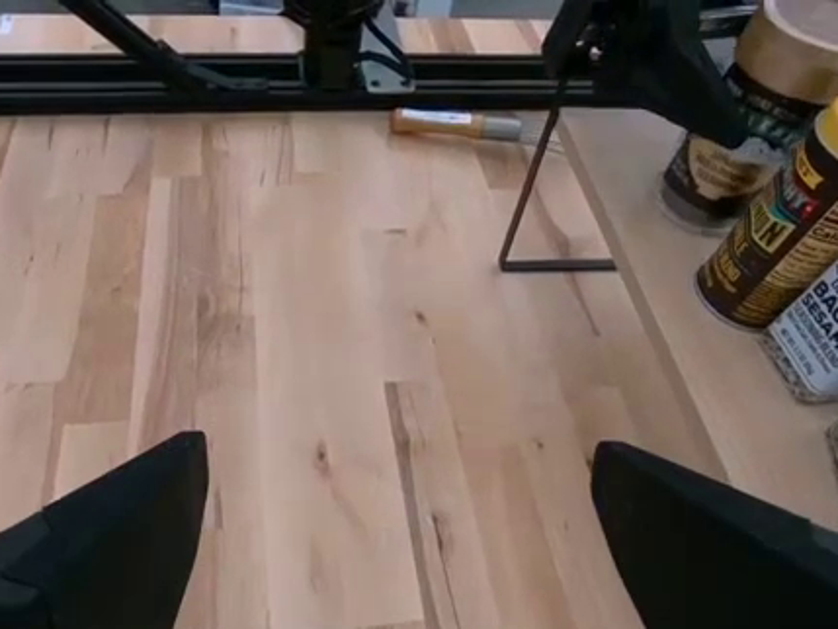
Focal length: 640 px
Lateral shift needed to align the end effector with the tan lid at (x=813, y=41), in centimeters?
19.4 centimetres right

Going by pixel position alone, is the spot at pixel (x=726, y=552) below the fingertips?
Yes

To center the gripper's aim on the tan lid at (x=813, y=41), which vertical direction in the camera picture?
Up

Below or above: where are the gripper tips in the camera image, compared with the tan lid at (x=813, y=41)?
Below

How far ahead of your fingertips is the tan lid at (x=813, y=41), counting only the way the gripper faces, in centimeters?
Approx. 21.0 centimetres

